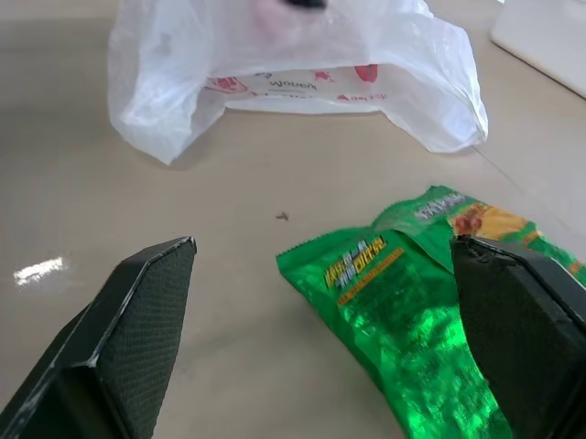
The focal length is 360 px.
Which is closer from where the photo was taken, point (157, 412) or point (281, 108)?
point (157, 412)

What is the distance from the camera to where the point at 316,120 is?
0.307 m

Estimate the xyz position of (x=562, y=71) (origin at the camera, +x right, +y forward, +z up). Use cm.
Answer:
(34.1, 44.3, 18.3)

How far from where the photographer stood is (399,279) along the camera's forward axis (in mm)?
181

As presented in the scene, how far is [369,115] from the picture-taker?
1.067ft

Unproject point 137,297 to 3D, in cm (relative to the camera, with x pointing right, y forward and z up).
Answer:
(-2.8, 6.7, -1.5)

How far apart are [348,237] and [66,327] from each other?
7.01 inches

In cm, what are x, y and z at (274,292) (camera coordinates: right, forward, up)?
(-0.7, 19.7, -4.0)

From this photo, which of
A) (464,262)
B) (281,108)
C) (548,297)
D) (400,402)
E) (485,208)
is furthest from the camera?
(281,108)

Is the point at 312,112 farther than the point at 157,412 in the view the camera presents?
Yes

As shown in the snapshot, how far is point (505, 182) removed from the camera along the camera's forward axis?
0.302 m

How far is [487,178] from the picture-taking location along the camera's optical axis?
0.300 metres

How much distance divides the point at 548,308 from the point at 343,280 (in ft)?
0.417

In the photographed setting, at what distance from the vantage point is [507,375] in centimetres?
7.2

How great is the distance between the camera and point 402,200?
0.267 m

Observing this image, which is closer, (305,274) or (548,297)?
(548,297)

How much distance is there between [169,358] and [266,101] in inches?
10.14

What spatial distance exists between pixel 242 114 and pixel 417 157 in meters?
0.149

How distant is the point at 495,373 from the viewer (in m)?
0.077

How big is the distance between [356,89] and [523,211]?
0.179m

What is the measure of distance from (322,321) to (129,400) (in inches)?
5.37

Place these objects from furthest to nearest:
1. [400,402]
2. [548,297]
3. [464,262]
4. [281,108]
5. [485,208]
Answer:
[281,108] > [485,208] > [400,402] > [464,262] > [548,297]

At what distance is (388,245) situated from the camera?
0.652 ft
